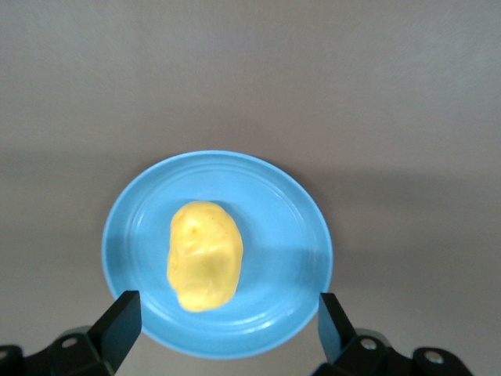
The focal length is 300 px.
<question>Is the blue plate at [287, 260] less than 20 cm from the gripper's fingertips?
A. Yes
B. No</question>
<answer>A</answer>
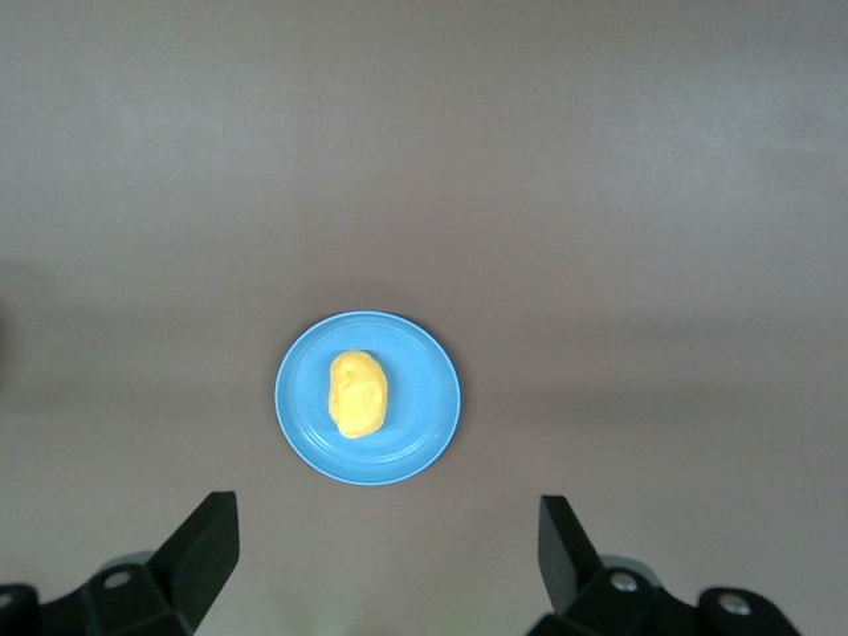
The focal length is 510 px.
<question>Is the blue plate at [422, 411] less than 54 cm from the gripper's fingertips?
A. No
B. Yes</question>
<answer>B</answer>
